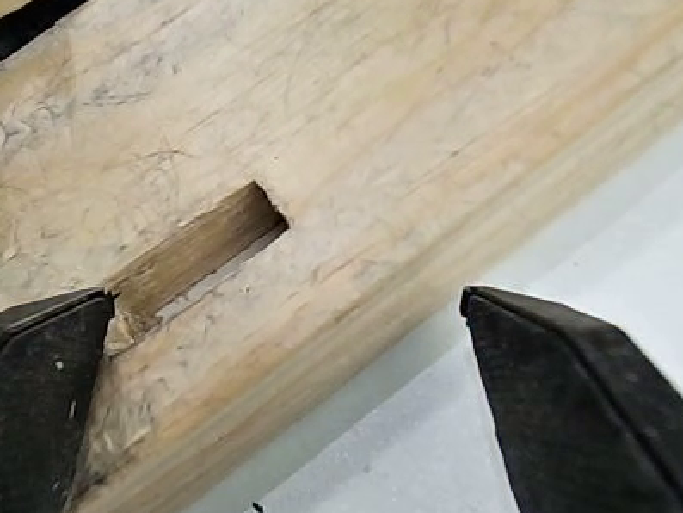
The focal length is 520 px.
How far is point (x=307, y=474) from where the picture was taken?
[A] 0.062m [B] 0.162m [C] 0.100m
[C] 0.100m
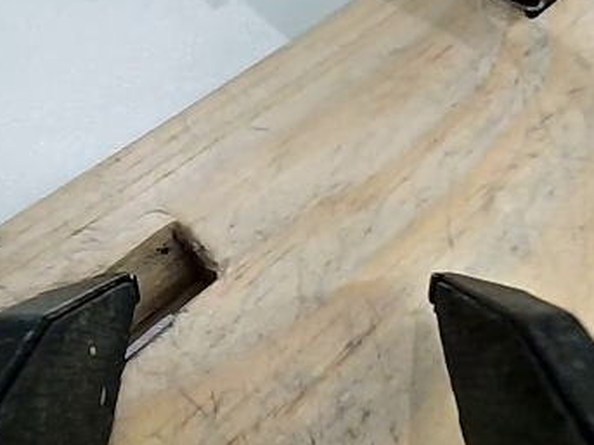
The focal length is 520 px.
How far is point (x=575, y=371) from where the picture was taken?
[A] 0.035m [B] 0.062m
[B] 0.062m
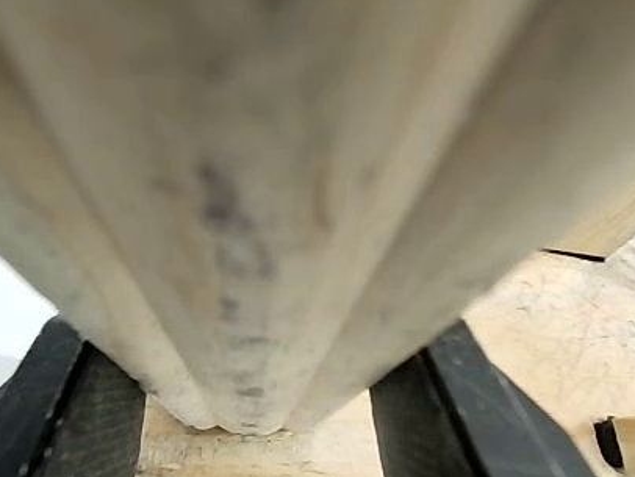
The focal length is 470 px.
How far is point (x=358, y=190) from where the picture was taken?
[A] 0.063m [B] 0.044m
[B] 0.044m
